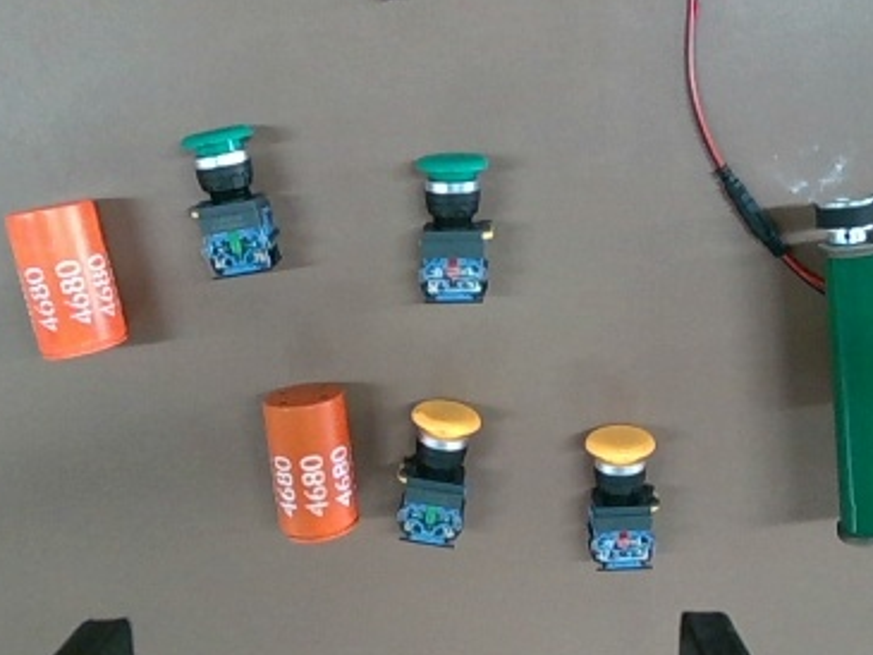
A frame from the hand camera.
Prompt: Considering only the vertical axis of the image, is the orange cylinder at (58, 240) down or up from the yellow button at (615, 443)?
Response: Up.

Prompt: For the yellow button to end up horizontally centred in the image, which way sideways does it need to move?
Response: Left.

Prompt: Which direction, right or left, would a robot push the yellow button to get it to the orange cylinder?
Response: Left.

Prompt: Based on the image, is the orange cylinder less than 6 centimetres across? Write 1 for yes and 0 for no.
Response: 1

